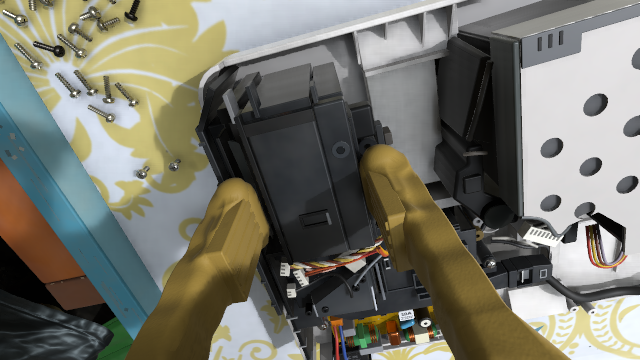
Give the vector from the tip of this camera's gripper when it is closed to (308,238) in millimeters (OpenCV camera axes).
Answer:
(-2, 17, 2)

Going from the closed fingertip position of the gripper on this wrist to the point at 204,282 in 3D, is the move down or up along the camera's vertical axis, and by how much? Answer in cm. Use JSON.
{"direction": "down", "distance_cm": 2.2}

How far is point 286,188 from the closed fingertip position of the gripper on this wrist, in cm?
1.3

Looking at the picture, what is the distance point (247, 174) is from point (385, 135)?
0.188 ft

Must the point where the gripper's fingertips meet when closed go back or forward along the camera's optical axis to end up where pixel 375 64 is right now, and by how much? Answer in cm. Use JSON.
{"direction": "forward", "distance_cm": 2.8}

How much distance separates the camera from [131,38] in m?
0.176

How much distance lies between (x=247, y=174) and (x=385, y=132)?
0.190 ft

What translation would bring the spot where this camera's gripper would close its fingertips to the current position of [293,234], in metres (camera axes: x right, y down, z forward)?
(-0.007, 0.015, 0.001)

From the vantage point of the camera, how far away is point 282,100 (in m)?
0.117

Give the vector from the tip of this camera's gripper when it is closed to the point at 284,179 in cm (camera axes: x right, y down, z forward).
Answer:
(-1.0, -0.7, -1.0)

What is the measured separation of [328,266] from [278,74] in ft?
0.299

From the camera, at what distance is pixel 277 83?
0.476 ft

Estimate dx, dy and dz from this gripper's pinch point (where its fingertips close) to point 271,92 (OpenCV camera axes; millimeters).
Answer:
(-15, -40, -3)

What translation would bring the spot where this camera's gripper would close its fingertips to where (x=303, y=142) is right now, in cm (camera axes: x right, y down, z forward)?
(-0.3, -1.9, -1.7)

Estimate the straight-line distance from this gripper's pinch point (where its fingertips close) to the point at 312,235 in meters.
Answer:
0.015

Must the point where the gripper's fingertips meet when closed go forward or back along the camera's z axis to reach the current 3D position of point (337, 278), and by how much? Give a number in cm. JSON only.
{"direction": "forward", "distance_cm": 3.6}

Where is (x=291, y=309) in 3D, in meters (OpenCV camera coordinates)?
(-0.014, 0.066, 0.177)

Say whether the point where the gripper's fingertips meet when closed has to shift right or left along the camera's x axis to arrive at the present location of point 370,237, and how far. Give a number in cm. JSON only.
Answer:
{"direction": "right", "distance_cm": 2.3}

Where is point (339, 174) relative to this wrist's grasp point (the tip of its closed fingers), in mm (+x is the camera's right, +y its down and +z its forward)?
(10, -8, -9)

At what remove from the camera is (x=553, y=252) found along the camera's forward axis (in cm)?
22.2
